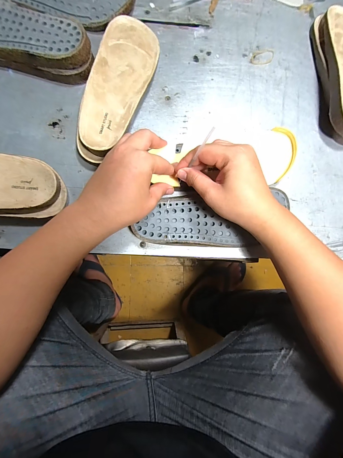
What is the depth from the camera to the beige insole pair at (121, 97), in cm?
36.2
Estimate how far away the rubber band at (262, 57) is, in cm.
40.8
